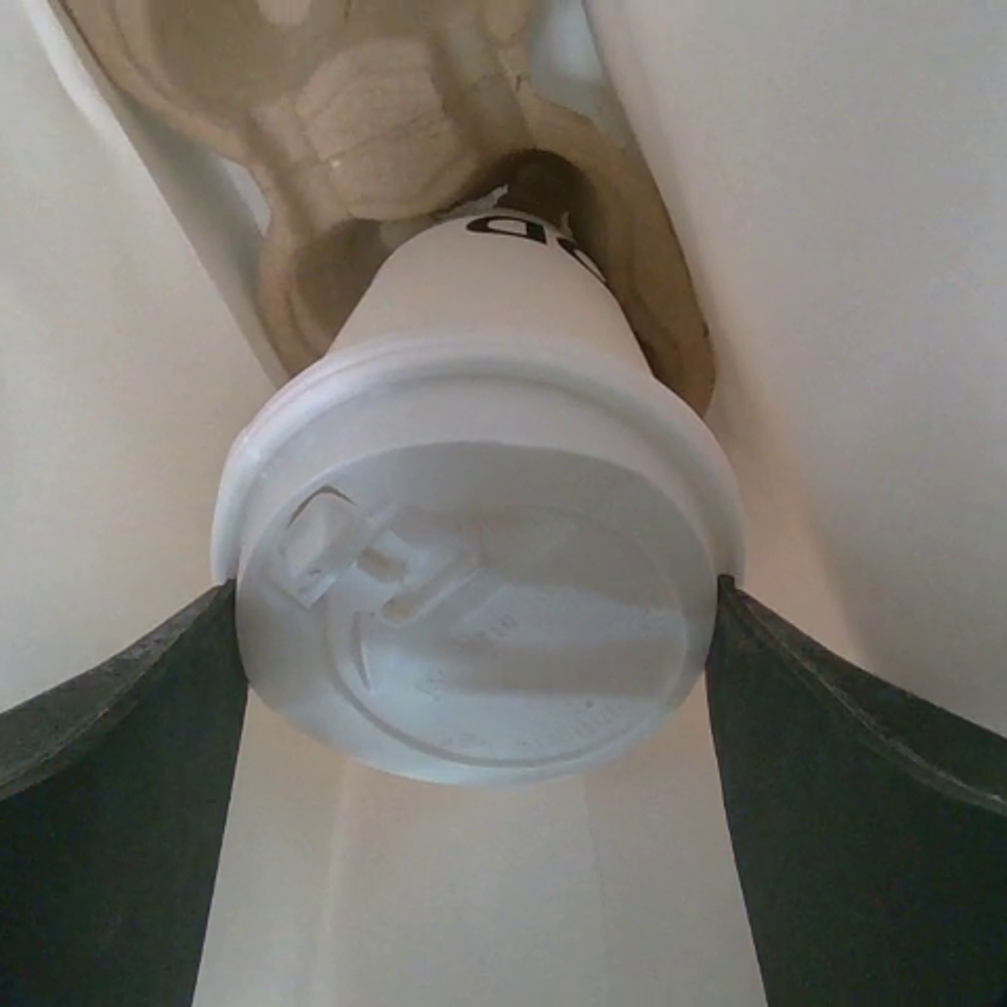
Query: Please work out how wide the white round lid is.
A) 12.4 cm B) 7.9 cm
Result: B)
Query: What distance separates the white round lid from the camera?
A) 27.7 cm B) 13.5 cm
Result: B)
